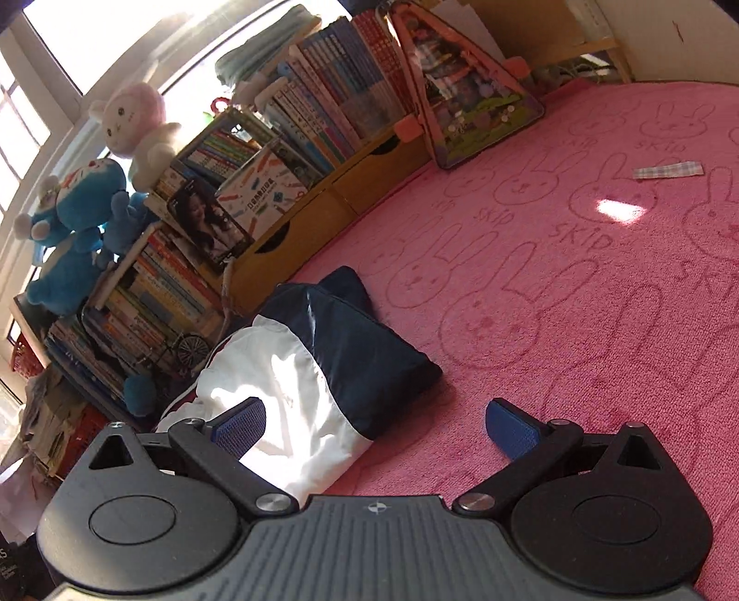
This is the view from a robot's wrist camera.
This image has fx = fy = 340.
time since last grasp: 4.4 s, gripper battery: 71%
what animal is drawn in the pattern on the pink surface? rabbits
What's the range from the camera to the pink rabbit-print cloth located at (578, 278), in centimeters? approximately 17.5 cm
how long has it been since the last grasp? 4.4 s
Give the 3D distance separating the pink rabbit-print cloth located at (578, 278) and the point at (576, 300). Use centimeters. approximately 1.8 cm
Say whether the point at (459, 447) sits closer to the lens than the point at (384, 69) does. yes
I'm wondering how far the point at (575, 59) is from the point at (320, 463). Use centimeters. approximately 63.3 cm
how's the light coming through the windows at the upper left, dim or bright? very bright, washed out
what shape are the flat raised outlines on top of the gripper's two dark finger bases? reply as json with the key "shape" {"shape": "oval"}
